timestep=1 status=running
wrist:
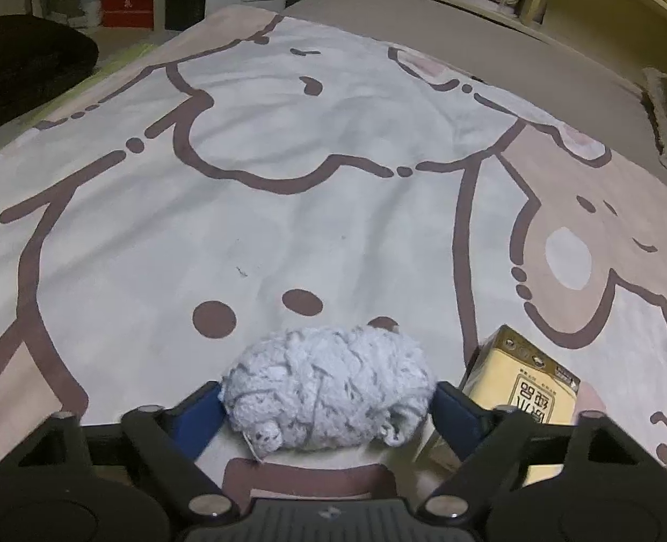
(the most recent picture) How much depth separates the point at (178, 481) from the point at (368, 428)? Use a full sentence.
The camera's distance to the point at (368, 428) is greater than its distance to the point at (178, 481) by 7.0 centimeters.
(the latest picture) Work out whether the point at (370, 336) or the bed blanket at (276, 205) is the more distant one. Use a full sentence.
Of the point at (370, 336) and the bed blanket at (276, 205), the more remote from the camera is the bed blanket at (276, 205).
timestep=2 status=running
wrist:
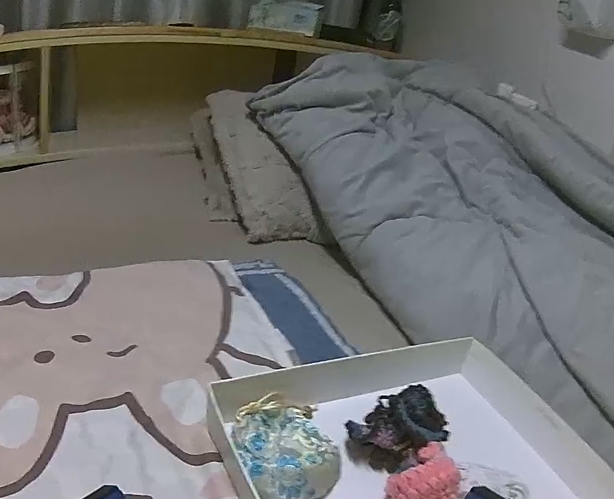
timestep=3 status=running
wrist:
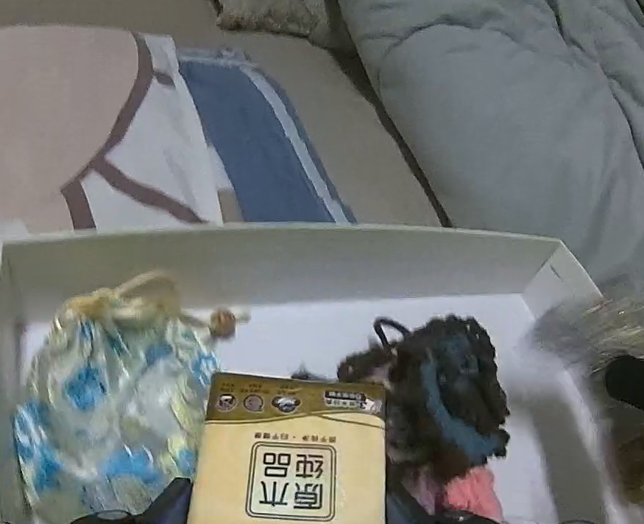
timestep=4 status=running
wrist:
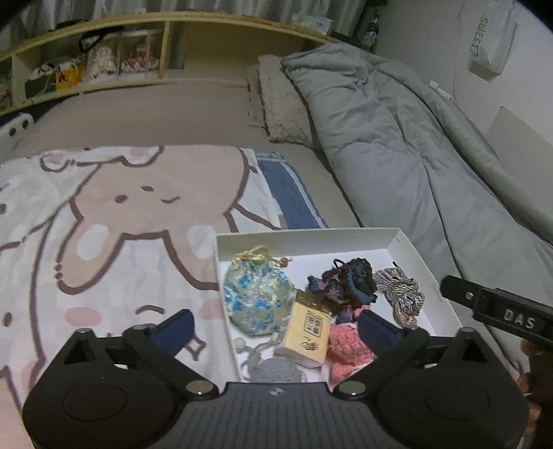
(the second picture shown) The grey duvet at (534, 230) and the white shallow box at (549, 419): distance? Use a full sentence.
The Euclidean distance from the grey duvet at (534, 230) to the white shallow box at (549, 419) measures 29.1 centimeters.
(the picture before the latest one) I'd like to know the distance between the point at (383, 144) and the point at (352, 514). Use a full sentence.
From the point at (383, 144) to the point at (352, 514) it is 38.7 centimeters.
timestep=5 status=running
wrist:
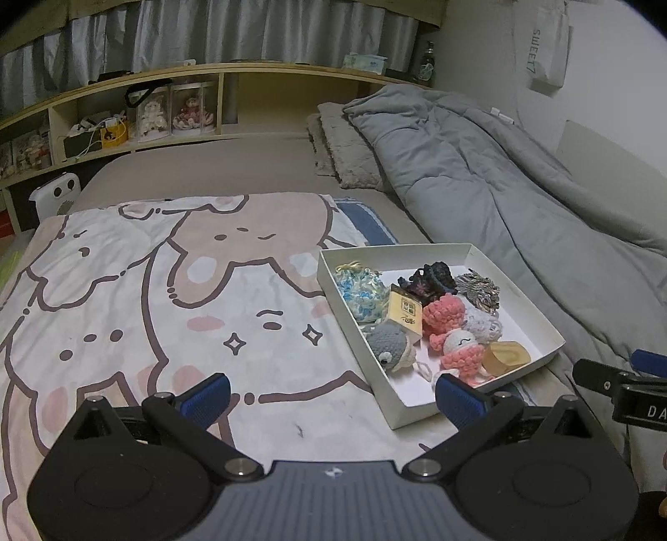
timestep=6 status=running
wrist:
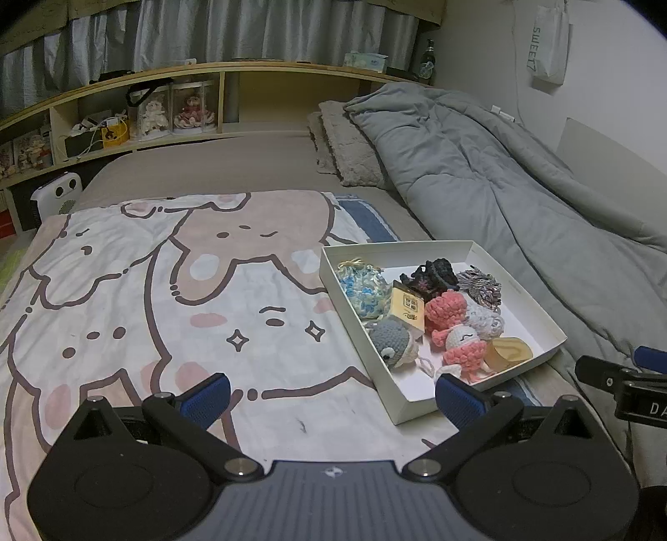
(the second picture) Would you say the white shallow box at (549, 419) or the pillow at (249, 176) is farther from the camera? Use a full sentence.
When the white shallow box at (549, 419) and the pillow at (249, 176) are compared by camera distance, the farther is the pillow.
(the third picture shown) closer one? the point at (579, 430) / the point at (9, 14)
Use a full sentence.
Between the point at (579, 430) and the point at (9, 14), the one more in the foreground is the point at (579, 430).
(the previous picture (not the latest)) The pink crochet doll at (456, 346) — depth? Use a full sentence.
The photo places the pink crochet doll at (456, 346) at a depth of 34.8 centimeters.
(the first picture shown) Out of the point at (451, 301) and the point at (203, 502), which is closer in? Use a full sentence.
From the camera's viewpoint, the closer of the point at (451, 301) and the point at (203, 502) is the point at (203, 502).
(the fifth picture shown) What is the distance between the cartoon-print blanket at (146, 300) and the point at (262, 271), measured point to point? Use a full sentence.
Measured in 3D, the distance from the cartoon-print blanket at (146, 300) to the point at (262, 271) is 18.4 centimeters.
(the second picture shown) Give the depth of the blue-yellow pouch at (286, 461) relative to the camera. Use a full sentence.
From the lens, the blue-yellow pouch at (286, 461) is about 36.4 centimeters away.
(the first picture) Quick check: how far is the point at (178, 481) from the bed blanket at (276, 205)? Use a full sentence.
The Euclidean distance from the point at (178, 481) to the bed blanket at (276, 205) measures 18.5 centimeters.
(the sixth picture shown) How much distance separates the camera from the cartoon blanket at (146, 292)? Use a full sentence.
The cartoon blanket at (146, 292) appears at a camera distance of 39.8 centimeters.
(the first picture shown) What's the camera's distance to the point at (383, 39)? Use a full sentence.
Looking through the camera, the point at (383, 39) is about 49.7 centimeters away.
